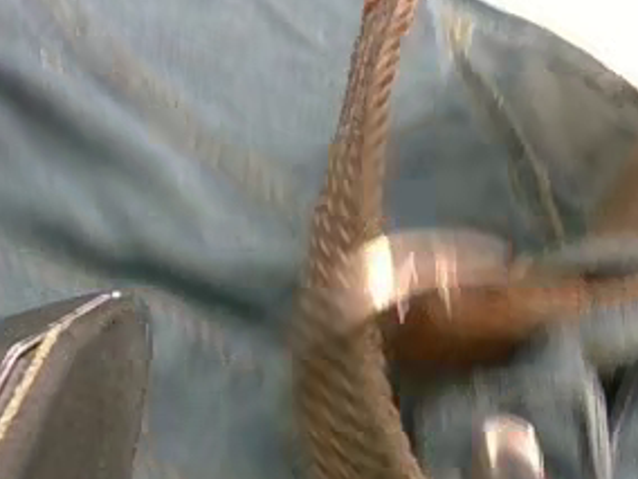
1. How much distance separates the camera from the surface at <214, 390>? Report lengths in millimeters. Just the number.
206
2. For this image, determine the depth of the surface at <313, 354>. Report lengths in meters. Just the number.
0.175
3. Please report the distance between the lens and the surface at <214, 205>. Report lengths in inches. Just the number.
10.0
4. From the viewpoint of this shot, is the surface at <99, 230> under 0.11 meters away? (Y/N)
N.
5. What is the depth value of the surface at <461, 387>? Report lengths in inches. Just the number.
7.5
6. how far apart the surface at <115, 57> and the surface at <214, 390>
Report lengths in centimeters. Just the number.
13.0
